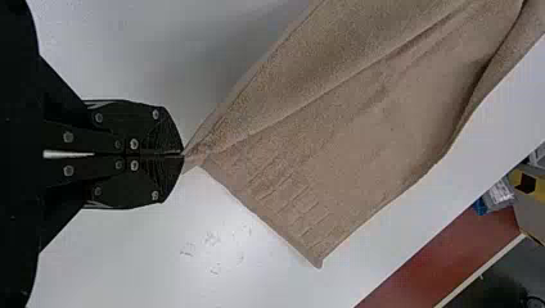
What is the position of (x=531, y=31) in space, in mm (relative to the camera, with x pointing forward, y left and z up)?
(324, -297, 142)

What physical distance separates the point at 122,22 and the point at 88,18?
25 mm

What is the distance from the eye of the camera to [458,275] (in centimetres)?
229.8

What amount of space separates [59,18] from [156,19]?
2.79 inches

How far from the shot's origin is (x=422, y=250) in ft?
6.432

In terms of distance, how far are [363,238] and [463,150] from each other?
20.2 cm

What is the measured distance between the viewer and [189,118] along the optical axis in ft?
0.918

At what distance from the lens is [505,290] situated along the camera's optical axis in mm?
2774

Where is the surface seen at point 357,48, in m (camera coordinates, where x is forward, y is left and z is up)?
(0.285, -0.083, 0.108)

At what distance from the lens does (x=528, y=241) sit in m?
2.487

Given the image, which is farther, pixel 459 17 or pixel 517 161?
pixel 517 161

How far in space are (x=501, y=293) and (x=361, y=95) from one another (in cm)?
357.1

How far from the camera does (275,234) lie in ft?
1.187

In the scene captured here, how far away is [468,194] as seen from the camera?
0.462 m

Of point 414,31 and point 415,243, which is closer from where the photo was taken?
point 414,31

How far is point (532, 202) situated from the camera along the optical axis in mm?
1847

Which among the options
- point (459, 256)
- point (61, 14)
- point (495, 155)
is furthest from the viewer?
point (459, 256)

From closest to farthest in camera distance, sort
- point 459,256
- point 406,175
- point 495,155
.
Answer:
point 406,175 < point 495,155 < point 459,256

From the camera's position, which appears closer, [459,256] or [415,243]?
[415,243]

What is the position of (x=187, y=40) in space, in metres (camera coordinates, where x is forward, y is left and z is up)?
(0.255, 0.082, 0.103)

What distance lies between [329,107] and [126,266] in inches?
11.29

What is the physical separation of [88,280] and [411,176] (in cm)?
41.5

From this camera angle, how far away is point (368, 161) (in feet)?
1.173
